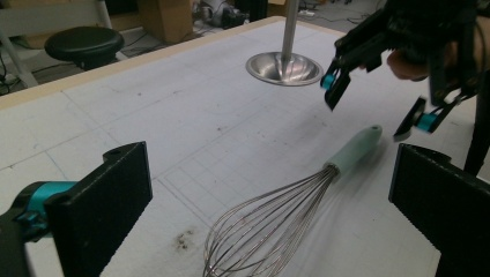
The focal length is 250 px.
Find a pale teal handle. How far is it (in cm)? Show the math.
Pixel: (363, 142)
Opposite edges: (348, 142), (361, 157)
Size in the image = √((361 − 348)² + (157 − 142)²) = 20 px
True size ≈ 2.2 cm
Depth = focal length × true size ÷ size in the image = 250 × 2.2 ÷ 20 = 27.5 cm
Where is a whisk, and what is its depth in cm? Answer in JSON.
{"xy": [255, 234], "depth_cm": 22.3}
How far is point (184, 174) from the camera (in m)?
0.271
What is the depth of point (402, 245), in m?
0.221
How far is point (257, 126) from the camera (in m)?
0.342
